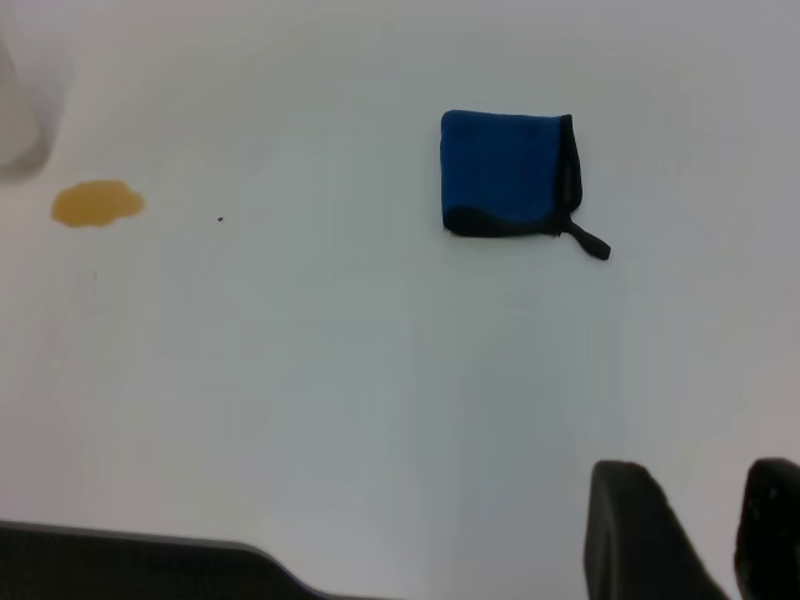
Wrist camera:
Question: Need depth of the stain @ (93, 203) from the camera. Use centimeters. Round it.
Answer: 60 centimeters

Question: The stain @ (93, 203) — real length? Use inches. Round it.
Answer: 3 inches

